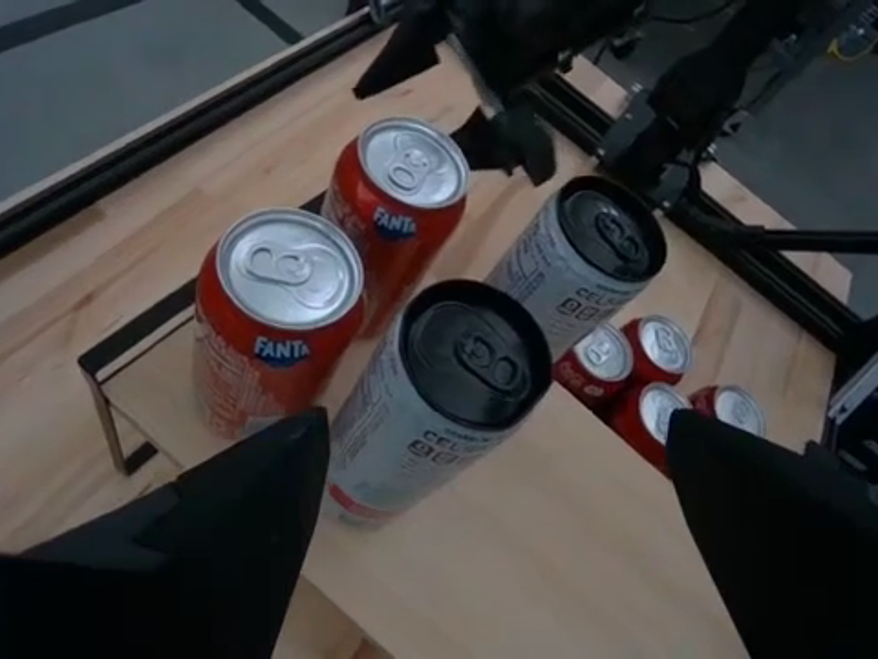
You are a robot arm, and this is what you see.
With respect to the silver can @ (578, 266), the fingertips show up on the left side of the frame.
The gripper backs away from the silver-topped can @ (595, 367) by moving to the left.
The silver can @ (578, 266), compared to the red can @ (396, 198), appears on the right side in the image.
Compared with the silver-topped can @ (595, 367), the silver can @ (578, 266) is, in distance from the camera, closer.
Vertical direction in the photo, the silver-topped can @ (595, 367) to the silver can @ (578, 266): up.
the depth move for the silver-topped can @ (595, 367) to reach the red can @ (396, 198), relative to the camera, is closer
